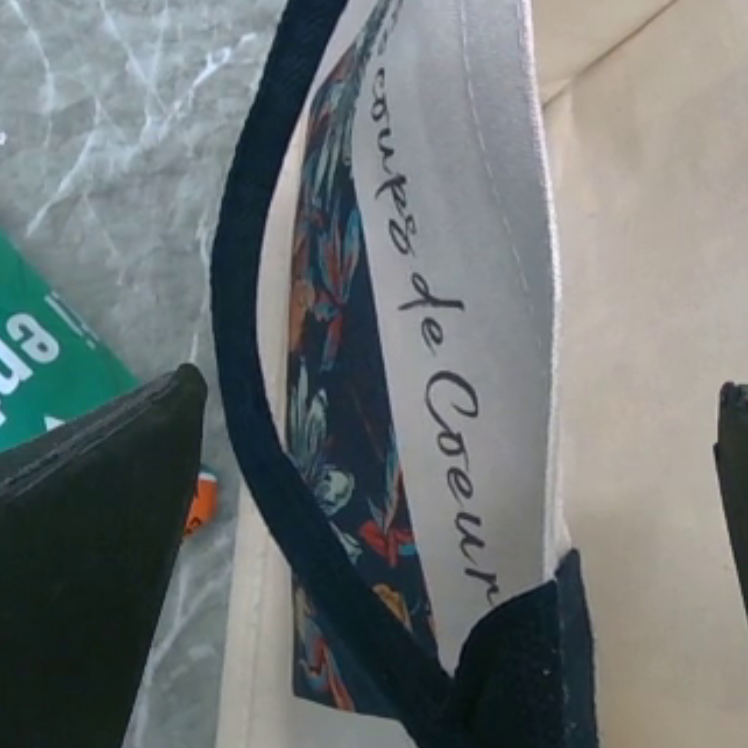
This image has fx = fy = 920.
In this image, the canvas bag at 690,26 sits on the gripper's right.
The fingertips would draw level with the canvas bag at 690,26 after a forward move of 0.24 m.
